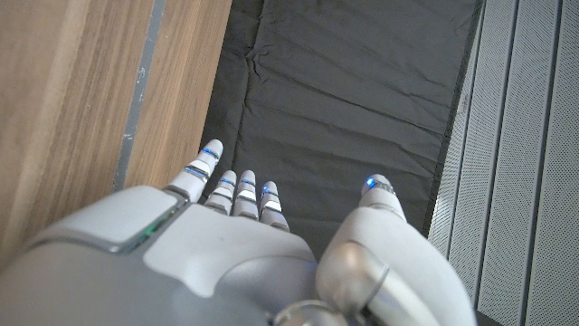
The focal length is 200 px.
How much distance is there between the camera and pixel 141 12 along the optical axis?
0.182m

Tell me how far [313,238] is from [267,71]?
1.610ft

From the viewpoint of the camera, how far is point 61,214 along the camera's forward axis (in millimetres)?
144

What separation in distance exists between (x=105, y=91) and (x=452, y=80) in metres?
0.989

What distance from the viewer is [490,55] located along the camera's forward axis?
128.1 centimetres

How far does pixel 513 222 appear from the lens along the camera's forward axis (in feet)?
3.396

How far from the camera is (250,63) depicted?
56.1cm

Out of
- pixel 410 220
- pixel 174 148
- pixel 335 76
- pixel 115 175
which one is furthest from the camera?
pixel 410 220

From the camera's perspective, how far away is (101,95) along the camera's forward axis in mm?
158

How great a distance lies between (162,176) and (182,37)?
0.586 ft

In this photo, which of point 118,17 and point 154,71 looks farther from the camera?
point 154,71

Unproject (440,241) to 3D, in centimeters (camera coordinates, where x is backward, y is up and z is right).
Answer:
(-137.9, -46.6, 106.3)

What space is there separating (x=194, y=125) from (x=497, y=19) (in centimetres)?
194.9

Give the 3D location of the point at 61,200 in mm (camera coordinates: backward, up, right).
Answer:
(-142, -21, -159)

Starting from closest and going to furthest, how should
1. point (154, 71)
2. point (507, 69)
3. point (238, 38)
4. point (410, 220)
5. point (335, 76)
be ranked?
point (154, 71) → point (238, 38) → point (335, 76) → point (410, 220) → point (507, 69)

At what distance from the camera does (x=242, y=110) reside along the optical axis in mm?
554

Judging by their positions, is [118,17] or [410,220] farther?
[410,220]

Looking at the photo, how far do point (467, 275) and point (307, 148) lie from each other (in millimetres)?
1328

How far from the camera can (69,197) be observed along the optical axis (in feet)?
0.485

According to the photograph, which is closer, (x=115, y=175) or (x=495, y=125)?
(x=115, y=175)

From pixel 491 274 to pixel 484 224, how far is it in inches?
9.72

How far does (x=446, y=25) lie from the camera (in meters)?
0.723

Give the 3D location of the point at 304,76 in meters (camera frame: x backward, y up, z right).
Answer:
(-0.617, 0.260, 0.058)
